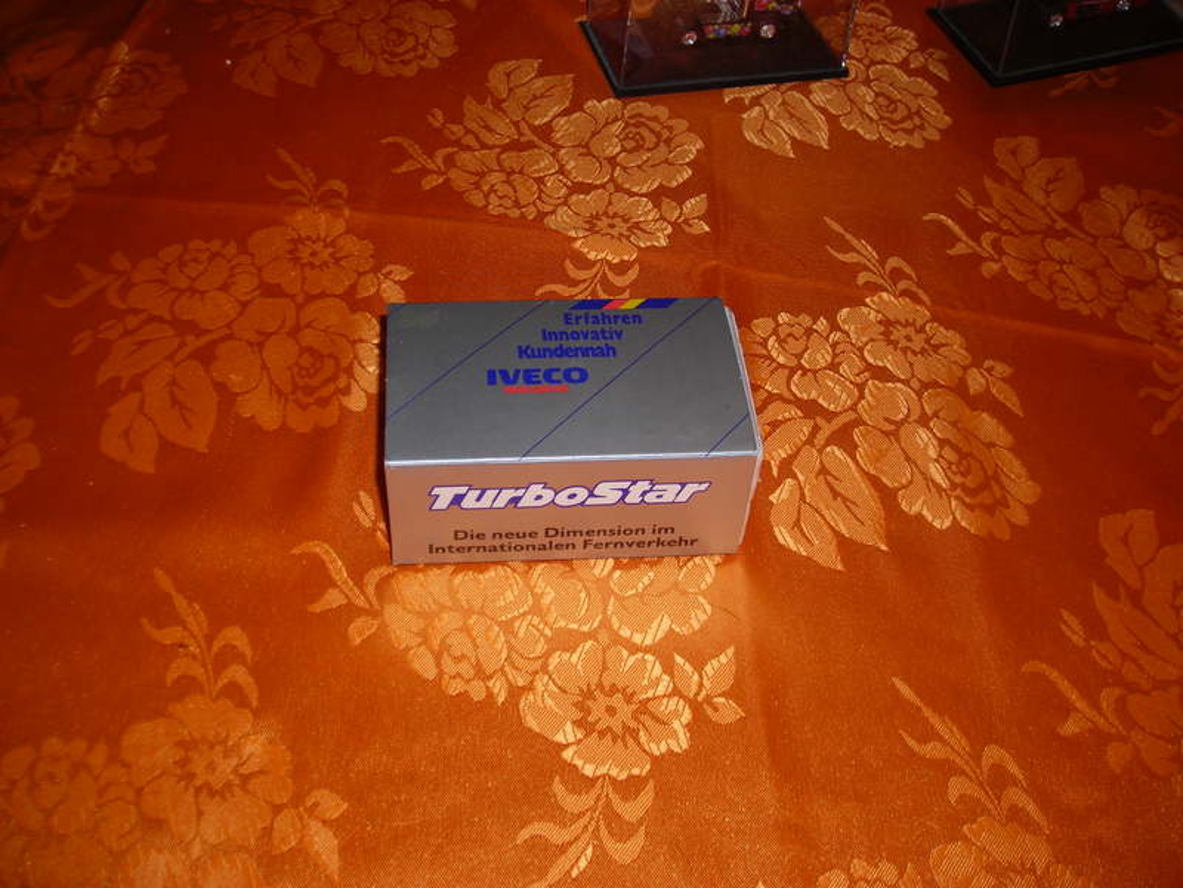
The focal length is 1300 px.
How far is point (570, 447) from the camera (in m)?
0.325
